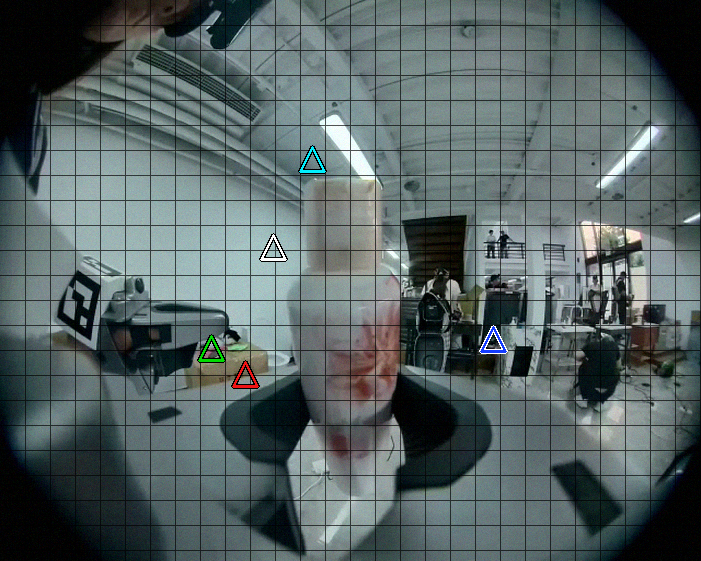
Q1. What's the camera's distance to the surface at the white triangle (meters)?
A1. 2.32 m

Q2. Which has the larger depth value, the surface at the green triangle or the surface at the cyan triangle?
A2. The surface at the cyan triangle

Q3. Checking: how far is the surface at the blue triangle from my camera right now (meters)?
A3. 2.21 m

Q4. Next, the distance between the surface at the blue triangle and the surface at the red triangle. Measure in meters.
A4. 3.42 m

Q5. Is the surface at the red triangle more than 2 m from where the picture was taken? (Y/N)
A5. N

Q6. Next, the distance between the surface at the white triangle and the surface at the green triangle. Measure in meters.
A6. 1.64 m

